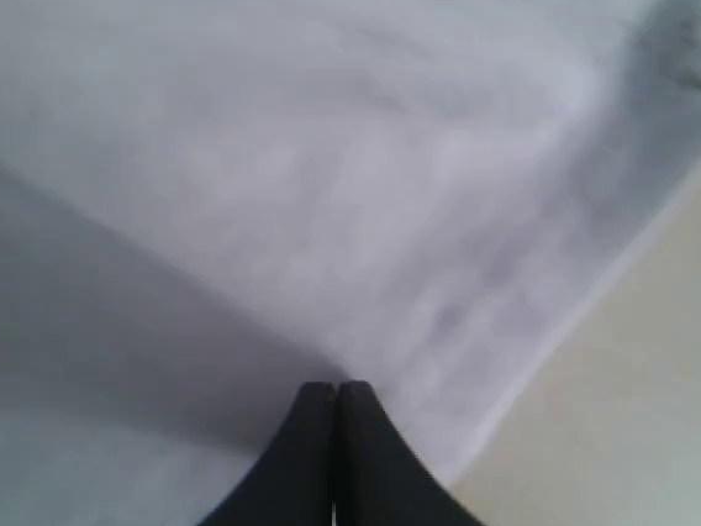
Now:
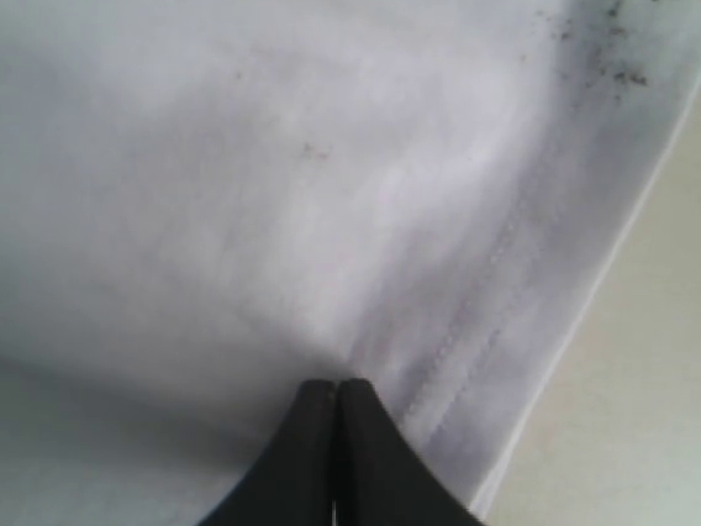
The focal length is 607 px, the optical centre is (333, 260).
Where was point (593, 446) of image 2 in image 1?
[601, 430]
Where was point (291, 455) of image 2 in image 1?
on the gripper
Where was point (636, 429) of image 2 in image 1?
[644, 418]
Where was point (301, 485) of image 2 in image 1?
on the gripper
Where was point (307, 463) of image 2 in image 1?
on the gripper
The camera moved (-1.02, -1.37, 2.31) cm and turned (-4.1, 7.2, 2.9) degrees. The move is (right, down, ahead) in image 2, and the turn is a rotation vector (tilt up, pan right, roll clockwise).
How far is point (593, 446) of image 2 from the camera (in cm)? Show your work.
Same point in image 1: (601, 430)
Lens distortion: small
Corrected for the turn = (601, 430) rotated by (4.1, -7.2, -2.9) degrees = (517, 366)
Shift in y = 366 - 446 = -80 px
Pixels from centre = 366 - 260 = 106 px
Depth = (focal length * move down - pixels from centre * move ahead) / shift = (607 * (-1.37) - 106 * 2.31) / (-80) = (-831.59 - 244.86) / (-80) = -1076.45 / (-80) = 13.5 cm
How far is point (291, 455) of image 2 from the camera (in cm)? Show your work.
Same point in image 1: it moves with the camera, so can't triangulate
Estimated depth: about 8.8 cm
